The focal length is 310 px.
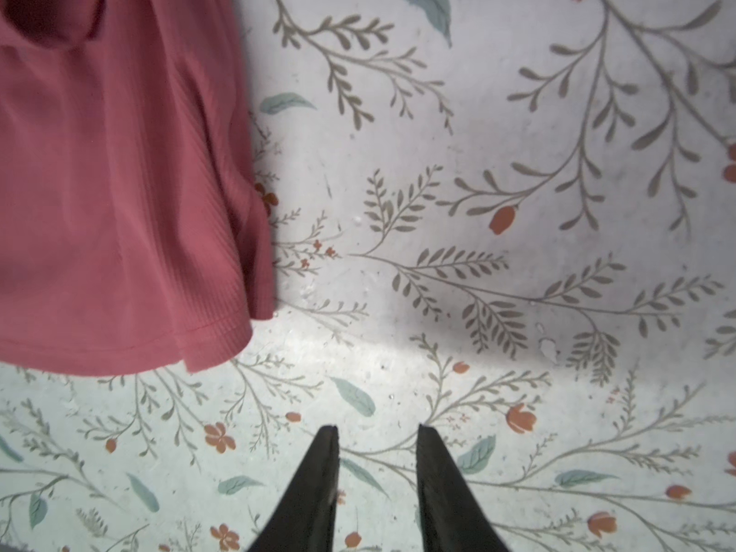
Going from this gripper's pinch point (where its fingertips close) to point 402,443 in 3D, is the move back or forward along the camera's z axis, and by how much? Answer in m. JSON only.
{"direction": "forward", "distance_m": 0.052}

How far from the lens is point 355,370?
0.475 ft

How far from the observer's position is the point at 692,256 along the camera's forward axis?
0.105m

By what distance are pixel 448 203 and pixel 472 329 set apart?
1.97 inches

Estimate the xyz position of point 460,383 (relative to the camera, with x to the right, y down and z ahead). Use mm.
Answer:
(40, 44, 134)

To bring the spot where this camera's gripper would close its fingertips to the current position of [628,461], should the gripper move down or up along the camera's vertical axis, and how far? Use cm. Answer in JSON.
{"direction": "down", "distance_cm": 2.3}

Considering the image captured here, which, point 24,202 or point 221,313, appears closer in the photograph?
point 221,313

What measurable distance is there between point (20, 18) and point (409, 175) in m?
0.160

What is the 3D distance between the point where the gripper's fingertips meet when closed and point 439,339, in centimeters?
5.2

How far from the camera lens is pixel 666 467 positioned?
121 millimetres

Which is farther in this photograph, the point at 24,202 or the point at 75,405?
the point at 75,405

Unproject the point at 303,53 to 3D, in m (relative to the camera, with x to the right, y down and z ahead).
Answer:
(-0.025, -0.082, 0.121)

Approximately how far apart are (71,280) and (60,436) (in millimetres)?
106

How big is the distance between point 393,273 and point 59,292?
18.0 centimetres

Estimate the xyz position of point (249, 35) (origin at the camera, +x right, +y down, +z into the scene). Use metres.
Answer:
(-0.048, -0.091, 0.124)

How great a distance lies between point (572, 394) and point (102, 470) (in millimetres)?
268

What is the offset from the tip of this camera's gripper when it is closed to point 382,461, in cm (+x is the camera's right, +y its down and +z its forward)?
(0.5, 3.6, 5.6)

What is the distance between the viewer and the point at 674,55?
0.095 m

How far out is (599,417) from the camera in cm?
12.4

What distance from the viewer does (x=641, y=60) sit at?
9.7cm

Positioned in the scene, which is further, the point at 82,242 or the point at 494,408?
the point at 82,242

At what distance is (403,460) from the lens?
0.488 feet

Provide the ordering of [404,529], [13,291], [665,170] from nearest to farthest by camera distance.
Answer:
[665,170] → [404,529] → [13,291]

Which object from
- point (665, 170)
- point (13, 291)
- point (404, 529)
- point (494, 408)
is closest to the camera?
point (665, 170)

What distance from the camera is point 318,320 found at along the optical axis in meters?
0.144

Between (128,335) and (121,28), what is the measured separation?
12.9cm

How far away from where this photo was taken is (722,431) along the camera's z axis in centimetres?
11.4
